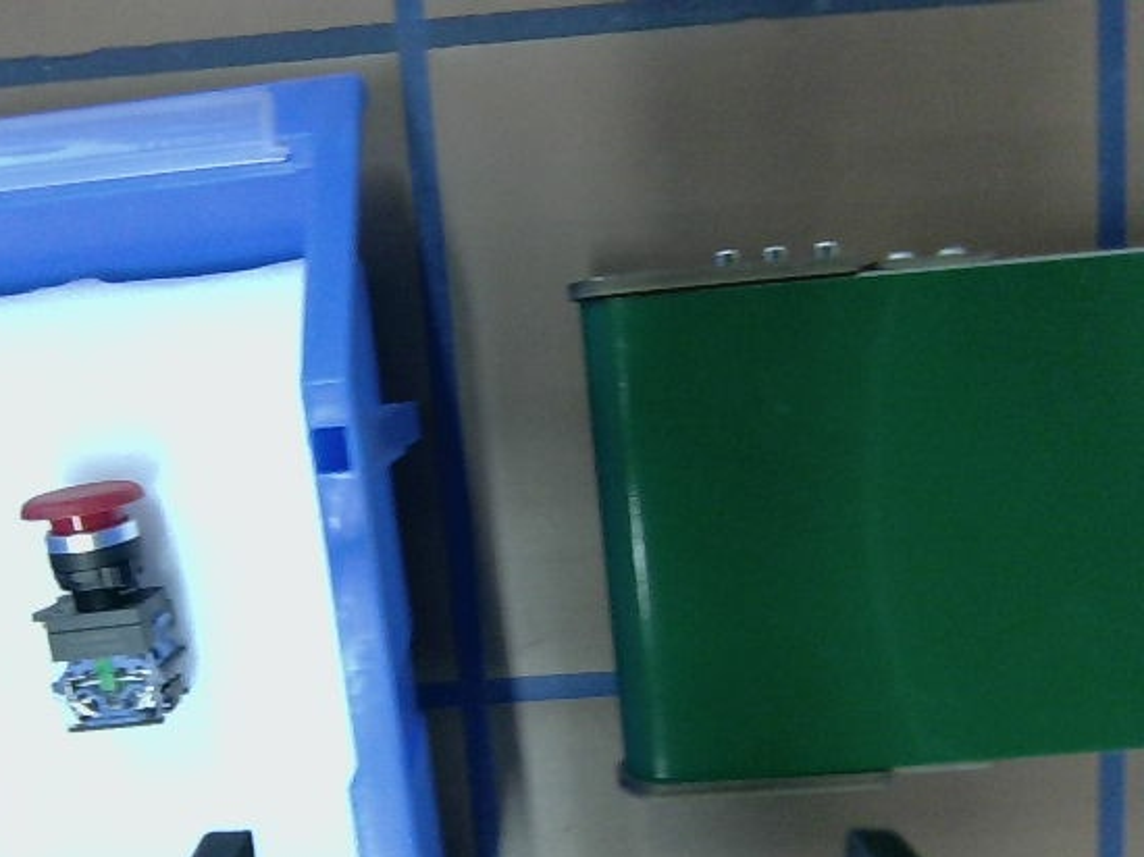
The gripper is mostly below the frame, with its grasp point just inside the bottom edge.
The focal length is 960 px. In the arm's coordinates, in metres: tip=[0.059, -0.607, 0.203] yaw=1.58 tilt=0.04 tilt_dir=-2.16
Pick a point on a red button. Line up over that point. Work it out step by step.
Red button: pixel (88, 508)
Spot straight below the gripper: (539, 606)
Gap right in the image: about -0.140 m
Gap up in the image: about 0.045 m
Image right, in the arm's axes = (cos(yaw), sin(yaw)) = (cos(1.58), sin(1.58)) = (-0.009, 1.000)
Image up, in the arm's axes = (-sin(yaw), cos(yaw)) = (-1.000, -0.009)
Move = gap right * image right + gap up * image up = -0.140 * (-0.009, 1.000) + 0.045 * (-1.000, -0.009) = (-0.044, -0.140) m
Target = tip + move = (0.059, -0.607) + (-0.044, -0.140) = (0.015, -0.747) m
Length of the move = sqrt((-0.044)^2 + (-0.140)^2) = 0.147 m
Lined up before moving (within 0.02 m)? 0.147 >= 0.02, so no
